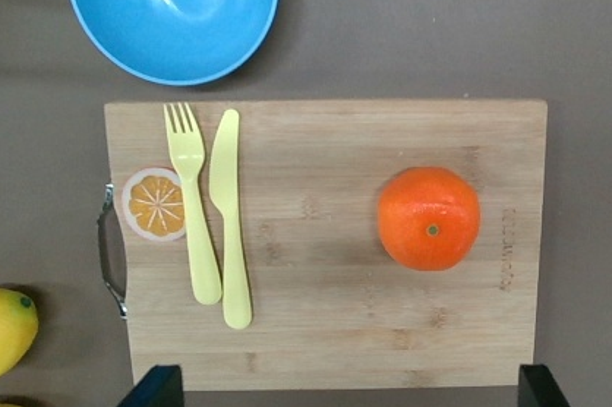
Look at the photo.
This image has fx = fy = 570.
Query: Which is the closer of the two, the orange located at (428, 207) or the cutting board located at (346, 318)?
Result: Should be the orange.
